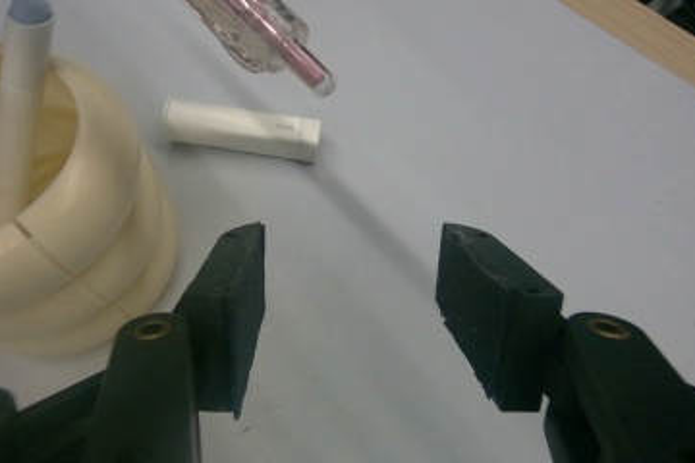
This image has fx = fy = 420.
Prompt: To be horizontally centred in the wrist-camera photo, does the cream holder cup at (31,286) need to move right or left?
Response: right

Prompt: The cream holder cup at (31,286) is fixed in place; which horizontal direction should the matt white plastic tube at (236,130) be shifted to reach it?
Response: left

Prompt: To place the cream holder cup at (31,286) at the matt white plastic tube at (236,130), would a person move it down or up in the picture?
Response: up

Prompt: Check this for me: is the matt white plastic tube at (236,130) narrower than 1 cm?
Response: No

